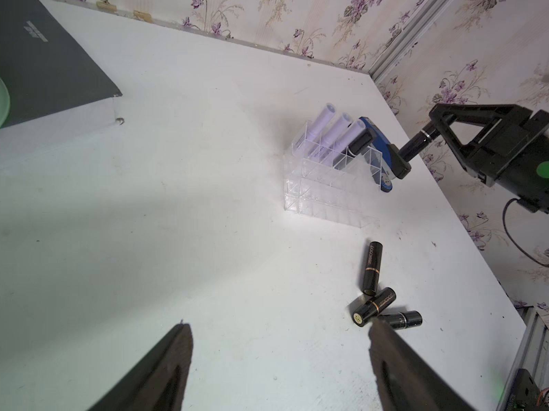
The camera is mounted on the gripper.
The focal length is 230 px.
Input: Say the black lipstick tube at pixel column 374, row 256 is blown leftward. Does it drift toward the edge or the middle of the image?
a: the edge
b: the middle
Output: b: the middle
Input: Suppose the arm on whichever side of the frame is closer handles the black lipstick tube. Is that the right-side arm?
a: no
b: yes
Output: b: yes
